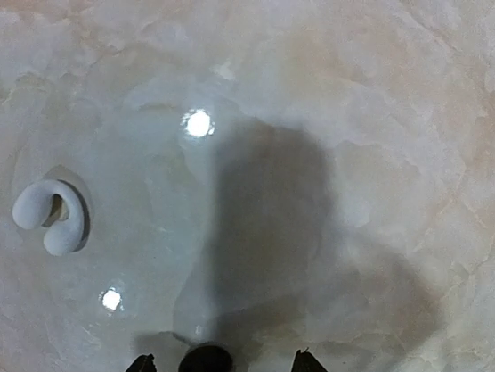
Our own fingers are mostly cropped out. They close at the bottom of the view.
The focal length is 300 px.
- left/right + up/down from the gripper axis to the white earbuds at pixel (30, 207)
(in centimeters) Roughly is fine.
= left 7, up 5
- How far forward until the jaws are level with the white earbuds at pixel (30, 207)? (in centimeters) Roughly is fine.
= 2
